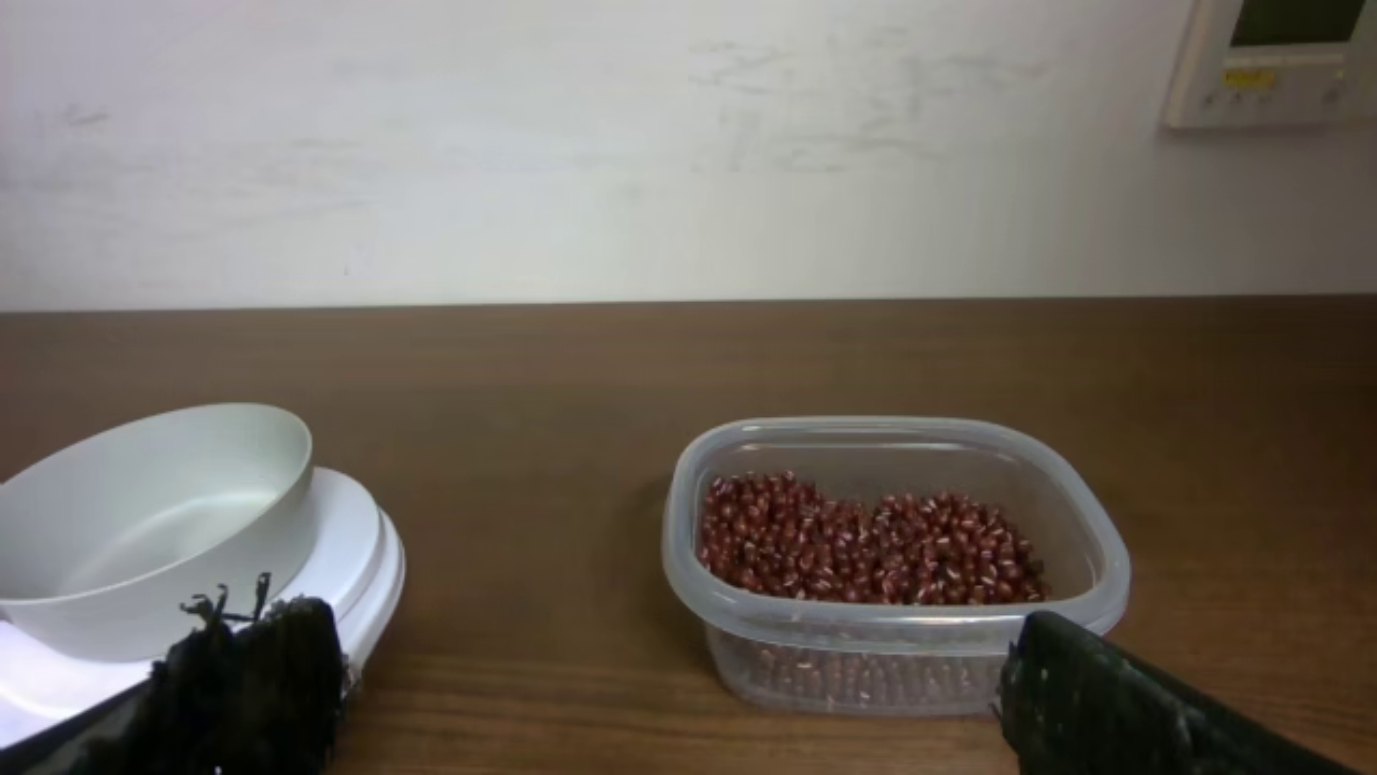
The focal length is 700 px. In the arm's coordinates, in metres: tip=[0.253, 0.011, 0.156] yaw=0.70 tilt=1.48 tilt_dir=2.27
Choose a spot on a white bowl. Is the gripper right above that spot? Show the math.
White bowl: pixel (155, 515)
Spot straight below the gripper: below the image
Error right in the image ~ -0.249 m
Error up in the image ~ 0.180 m
Image right, in the arm's axes = (cos(yaw), sin(yaw)) = (cos(0.70), sin(0.70)) = (0.765, 0.644)
Image up, in the arm's axes = (-sin(yaw), cos(yaw)) = (-0.644, 0.765)
Move = error right * image right + error up * image up = -0.249 * (0.765, 0.644) + 0.180 * (-0.644, 0.765) = (-0.306, -0.023) m
New position = tip + move = (0.253, 0.011) + (-0.306, -0.023) = (-0.053, -0.012) m
Length of the move = sqrt((-0.306)**2 + (-0.023)**2) = 0.307 m
Lined up (within 0.02 m)? 0.307 >= 0.02, so no
